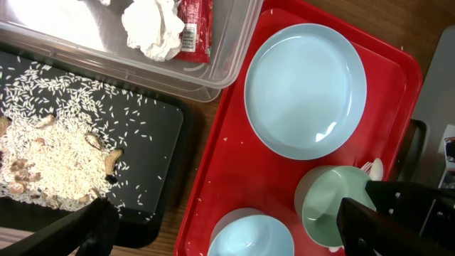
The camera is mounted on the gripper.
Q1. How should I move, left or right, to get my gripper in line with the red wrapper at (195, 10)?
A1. left

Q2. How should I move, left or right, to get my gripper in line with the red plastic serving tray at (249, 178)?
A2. right

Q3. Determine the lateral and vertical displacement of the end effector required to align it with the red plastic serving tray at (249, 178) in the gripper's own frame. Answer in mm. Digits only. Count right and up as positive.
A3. (31, -139)

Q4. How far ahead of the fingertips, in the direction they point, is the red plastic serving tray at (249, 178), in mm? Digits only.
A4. 198

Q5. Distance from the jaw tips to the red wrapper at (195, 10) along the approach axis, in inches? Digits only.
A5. 9.4

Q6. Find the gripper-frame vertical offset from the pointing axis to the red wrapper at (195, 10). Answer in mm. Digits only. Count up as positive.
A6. 79

